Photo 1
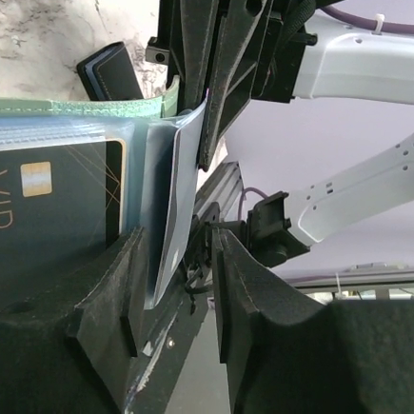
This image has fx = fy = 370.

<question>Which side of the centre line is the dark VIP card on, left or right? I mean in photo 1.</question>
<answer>left</answer>
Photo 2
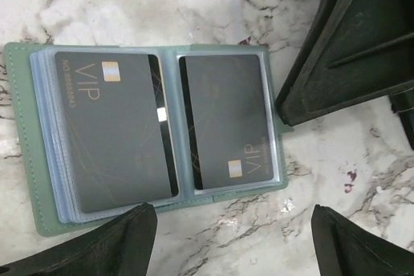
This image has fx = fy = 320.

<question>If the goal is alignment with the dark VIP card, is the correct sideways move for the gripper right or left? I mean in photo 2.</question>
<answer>left</answer>
